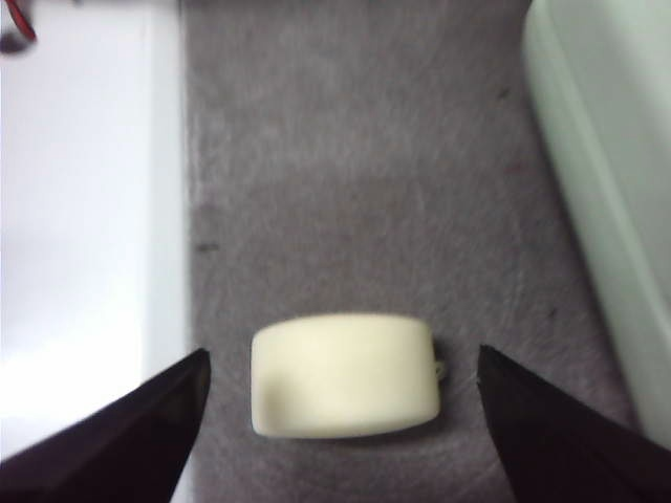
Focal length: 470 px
Query: depth check: the point at (8, 232) vs the smooth bun @ (344, 375), which is farther
Result: the point at (8, 232)
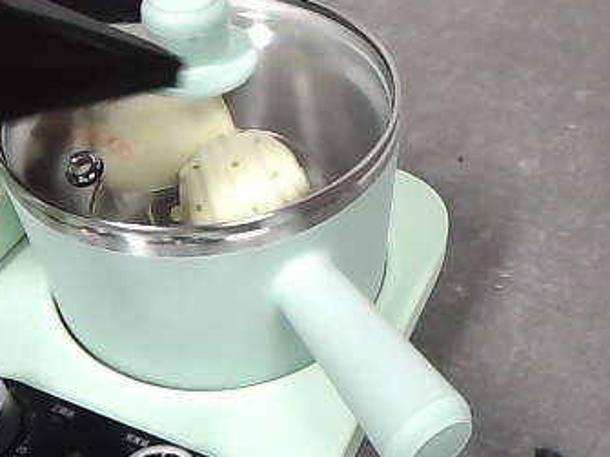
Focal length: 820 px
Query: depth check: the point at (81, 379) vs the point at (190, 228), which is farther
Result: the point at (81, 379)
